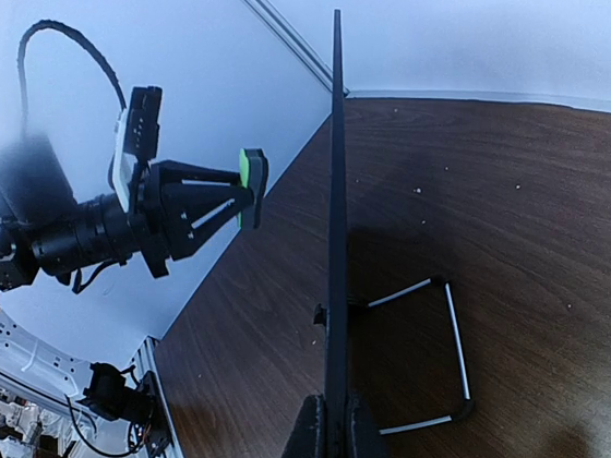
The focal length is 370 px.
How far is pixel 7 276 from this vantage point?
265mm

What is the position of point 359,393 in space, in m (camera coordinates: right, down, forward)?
(0.055, 0.174, 0.362)

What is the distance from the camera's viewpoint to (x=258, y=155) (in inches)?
12.32

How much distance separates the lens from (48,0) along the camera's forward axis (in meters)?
0.487

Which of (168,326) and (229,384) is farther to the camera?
(168,326)

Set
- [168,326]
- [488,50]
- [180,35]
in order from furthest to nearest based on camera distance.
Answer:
[168,326]
[180,35]
[488,50]

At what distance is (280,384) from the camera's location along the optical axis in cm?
44.5

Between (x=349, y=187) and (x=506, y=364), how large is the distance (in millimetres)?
373

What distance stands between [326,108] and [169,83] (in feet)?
1.211

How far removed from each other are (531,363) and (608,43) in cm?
33.7

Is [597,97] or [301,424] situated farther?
[597,97]

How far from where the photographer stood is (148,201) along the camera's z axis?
0.892 feet

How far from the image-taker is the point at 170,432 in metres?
0.537

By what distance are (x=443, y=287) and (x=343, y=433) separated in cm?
31.6

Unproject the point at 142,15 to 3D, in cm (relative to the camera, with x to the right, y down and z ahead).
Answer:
(-32.5, -41.0, 59.0)

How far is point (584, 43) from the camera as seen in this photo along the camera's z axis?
0.941ft

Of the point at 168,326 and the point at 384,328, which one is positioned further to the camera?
the point at 168,326

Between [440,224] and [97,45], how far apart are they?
669 mm

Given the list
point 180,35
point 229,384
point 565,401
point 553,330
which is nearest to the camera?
point 565,401

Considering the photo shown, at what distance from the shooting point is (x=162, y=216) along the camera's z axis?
0.908ft

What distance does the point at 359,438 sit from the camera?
0.070 metres

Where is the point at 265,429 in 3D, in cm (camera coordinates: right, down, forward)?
(-5.2, 25.1, 41.7)

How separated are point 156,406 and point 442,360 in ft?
1.719
